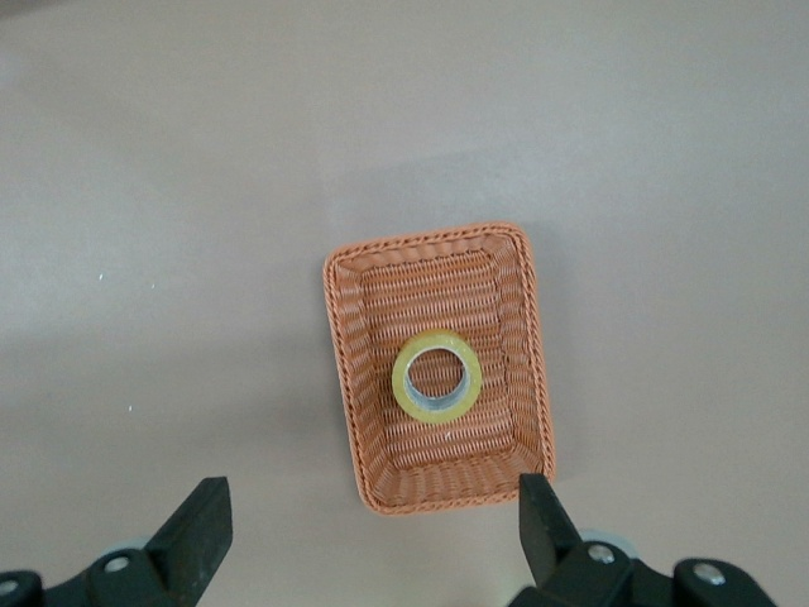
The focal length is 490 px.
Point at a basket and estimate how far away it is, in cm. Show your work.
Position in the image: (464, 281)
Edges: (421, 233), (464, 506)
Span in pixels = √((464 − 421)² + (506 − 233)²) = 276 px
True span ≈ 33.9 cm
Depth = focal length × true span / span in pixels = 490 × 33.9 / 276 = 60.2 cm
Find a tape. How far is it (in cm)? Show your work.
Position in the image: (434, 410)
Edges: (436, 329), (436, 423)
Span in pixels = 423 − 329 = 94 px
True span ≈ 11.7 cm
Depth = focal length × true span / span in pixels = 490 × 11.7 / 94 = 61.0 cm
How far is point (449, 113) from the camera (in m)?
0.602
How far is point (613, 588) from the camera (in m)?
0.093
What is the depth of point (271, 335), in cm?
64.7
